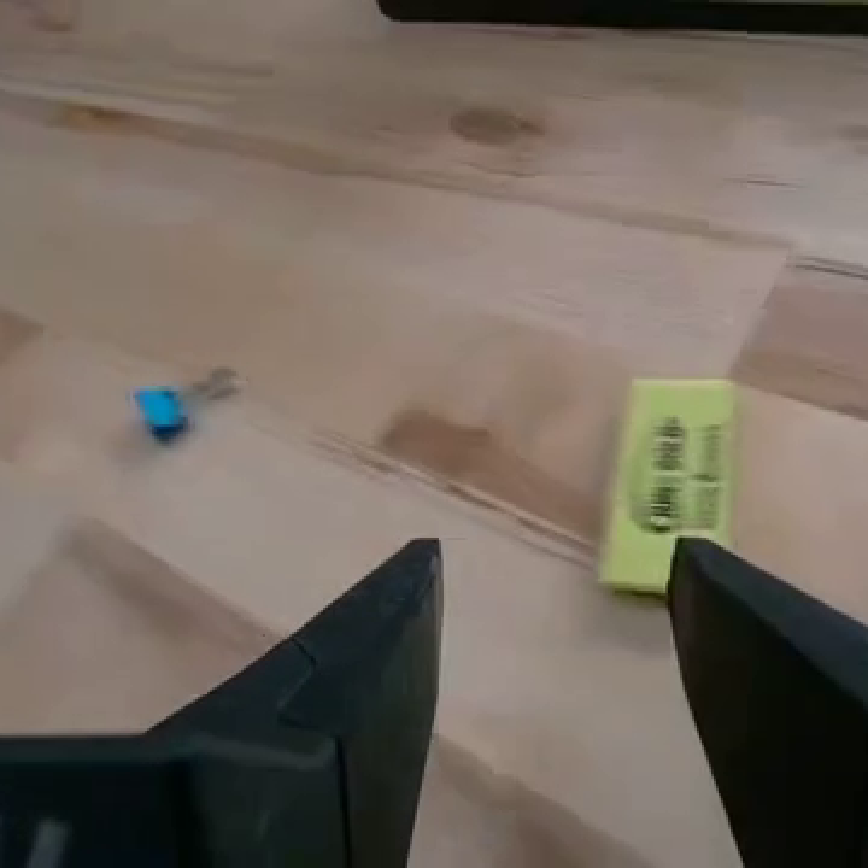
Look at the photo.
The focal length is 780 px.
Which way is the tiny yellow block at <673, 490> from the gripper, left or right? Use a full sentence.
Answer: Horizontally, the tiny yellow block at <673, 490> is offset from the gripper to the right.
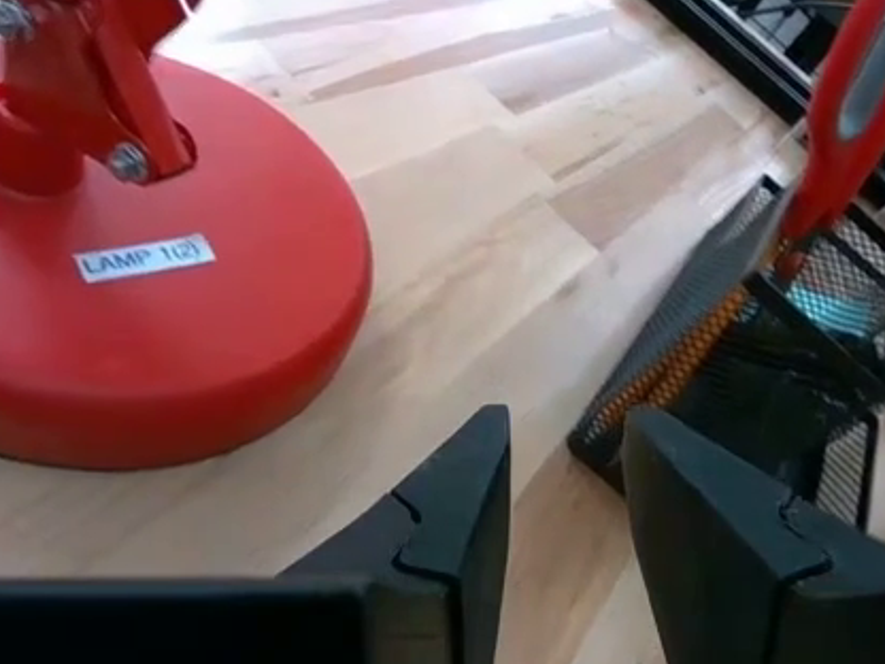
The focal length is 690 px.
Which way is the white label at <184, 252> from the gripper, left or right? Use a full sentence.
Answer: Horizontally, the white label at <184, 252> is offset from the gripper to the left.
